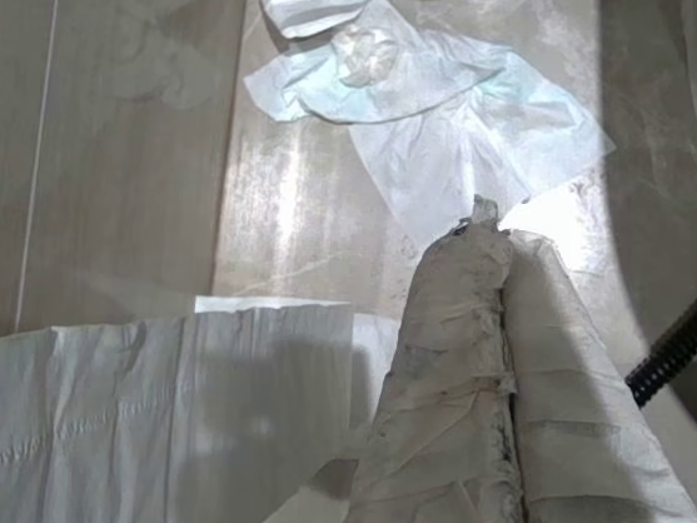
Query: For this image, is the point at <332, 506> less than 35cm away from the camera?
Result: No.
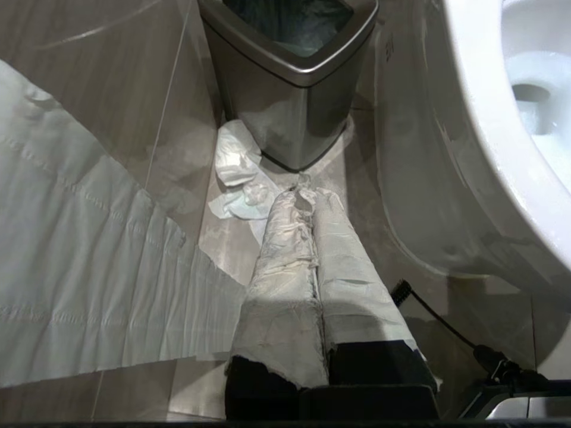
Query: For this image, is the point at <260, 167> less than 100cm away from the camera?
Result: Yes.
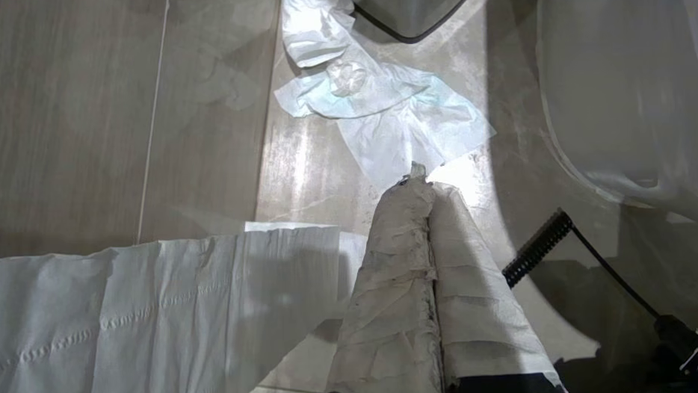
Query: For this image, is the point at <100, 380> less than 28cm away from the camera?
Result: Yes.
